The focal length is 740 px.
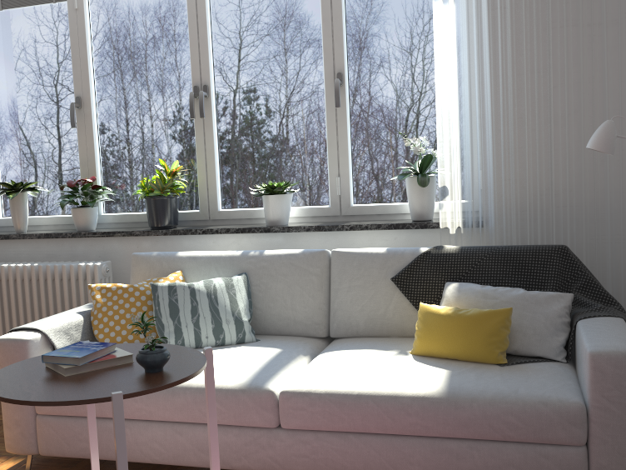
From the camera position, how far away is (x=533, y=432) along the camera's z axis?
242 cm

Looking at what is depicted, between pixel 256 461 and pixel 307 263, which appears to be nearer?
pixel 256 461

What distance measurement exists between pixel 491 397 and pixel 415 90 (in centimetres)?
184

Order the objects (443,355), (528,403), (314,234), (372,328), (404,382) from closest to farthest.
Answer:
(528,403) < (404,382) < (443,355) < (372,328) < (314,234)

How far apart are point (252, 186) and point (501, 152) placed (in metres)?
1.39

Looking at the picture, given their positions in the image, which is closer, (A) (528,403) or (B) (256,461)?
(A) (528,403)

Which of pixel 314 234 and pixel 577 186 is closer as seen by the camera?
pixel 577 186

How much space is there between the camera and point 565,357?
2.84 metres

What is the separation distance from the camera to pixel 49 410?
9.64ft

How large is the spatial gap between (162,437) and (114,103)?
2.21 metres

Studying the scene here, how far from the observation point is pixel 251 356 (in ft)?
9.95

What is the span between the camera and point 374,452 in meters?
2.58

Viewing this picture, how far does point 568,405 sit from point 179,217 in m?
2.48

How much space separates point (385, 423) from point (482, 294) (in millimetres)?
747

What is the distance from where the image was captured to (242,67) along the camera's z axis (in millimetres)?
4043

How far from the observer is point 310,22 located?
3.92m

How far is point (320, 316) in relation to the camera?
3.38 m

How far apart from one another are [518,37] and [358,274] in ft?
4.18

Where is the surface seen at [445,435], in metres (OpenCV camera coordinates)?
(0.45, 0.68, 2.51)

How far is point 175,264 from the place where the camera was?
3.60 m

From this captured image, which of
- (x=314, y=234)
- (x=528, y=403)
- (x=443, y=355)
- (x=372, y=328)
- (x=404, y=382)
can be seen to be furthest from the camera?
(x=314, y=234)

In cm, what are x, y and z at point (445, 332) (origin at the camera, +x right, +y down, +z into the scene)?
(51, 37, 283)

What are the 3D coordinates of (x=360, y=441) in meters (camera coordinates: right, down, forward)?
(0.17, 0.72, 2.59)
